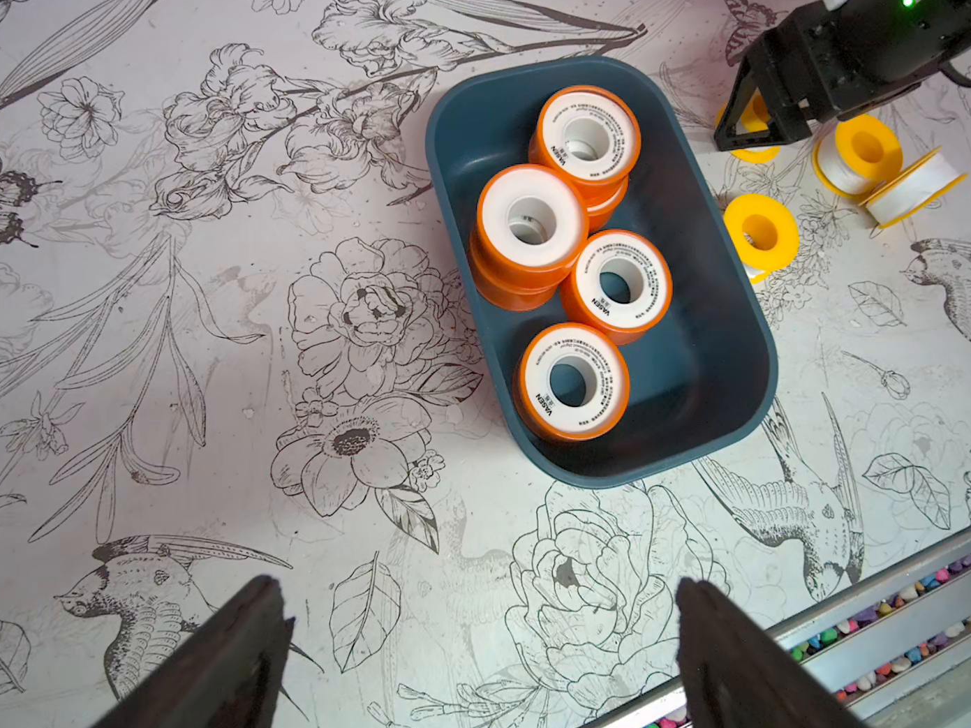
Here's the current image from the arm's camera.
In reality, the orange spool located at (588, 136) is 7.0 cm wide.
